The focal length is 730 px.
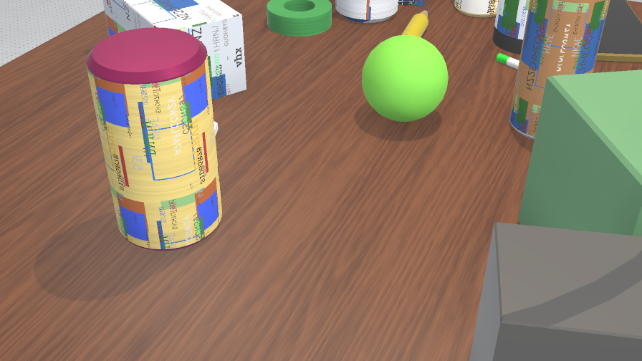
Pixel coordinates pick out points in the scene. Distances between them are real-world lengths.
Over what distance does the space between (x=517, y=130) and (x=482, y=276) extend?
169 mm

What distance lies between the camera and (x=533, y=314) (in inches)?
10.84

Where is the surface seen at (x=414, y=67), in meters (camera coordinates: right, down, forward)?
(0.068, -0.083, 0.534)

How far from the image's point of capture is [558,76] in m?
0.411

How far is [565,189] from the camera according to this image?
1.320ft

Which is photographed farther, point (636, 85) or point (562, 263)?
point (636, 85)

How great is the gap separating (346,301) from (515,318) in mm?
153

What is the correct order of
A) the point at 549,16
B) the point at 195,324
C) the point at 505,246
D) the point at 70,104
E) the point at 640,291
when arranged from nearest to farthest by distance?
the point at 640,291 < the point at 505,246 < the point at 195,324 < the point at 549,16 < the point at 70,104

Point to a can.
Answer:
(157,135)

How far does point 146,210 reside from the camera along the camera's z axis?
1.398ft

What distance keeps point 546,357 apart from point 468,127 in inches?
12.34

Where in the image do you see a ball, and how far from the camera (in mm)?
[405, 78], 534 mm

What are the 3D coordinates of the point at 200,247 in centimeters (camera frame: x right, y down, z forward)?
(-7.4, 4.2, 45.2)

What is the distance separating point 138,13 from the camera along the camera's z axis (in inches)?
22.93

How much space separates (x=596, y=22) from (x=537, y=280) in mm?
275

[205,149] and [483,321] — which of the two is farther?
[205,149]

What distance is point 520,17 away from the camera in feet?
2.172

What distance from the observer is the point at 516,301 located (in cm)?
28.1

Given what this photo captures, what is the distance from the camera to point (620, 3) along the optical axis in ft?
2.509
